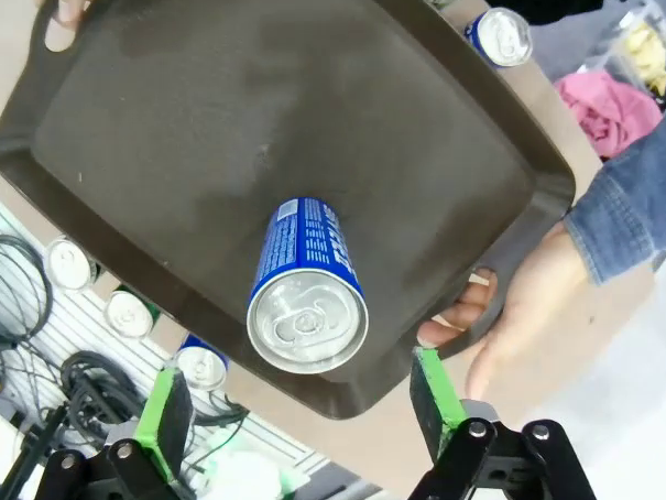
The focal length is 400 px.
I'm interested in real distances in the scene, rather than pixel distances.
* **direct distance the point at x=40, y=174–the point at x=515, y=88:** 498 mm
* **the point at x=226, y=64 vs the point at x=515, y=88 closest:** the point at x=226, y=64
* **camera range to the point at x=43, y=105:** 246 mm
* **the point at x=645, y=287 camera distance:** 525 mm
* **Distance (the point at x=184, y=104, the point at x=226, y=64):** 42 mm
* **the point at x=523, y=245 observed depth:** 311 mm
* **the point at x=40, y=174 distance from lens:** 265 mm
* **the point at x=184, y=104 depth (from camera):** 267 mm
